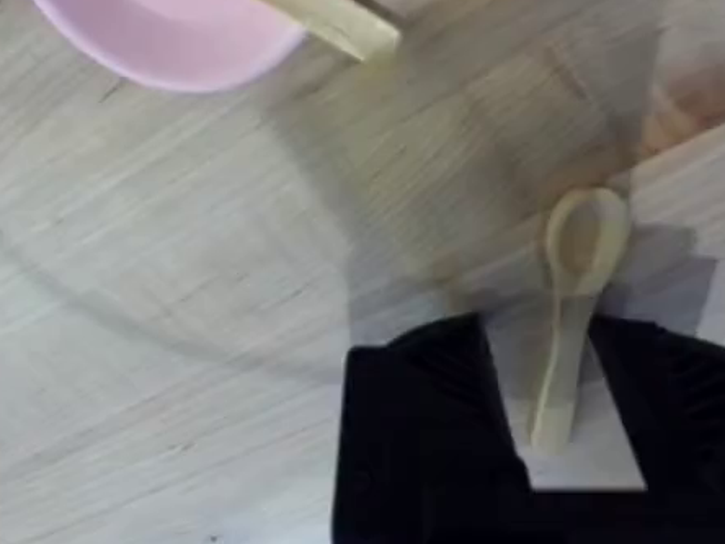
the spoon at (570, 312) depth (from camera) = 19.7 cm
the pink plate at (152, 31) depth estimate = 15.9 cm
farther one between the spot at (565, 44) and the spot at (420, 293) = the spot at (420, 293)
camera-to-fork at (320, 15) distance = 14.6 cm
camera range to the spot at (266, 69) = 15.7 cm
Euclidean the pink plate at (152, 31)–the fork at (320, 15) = 4.6 cm
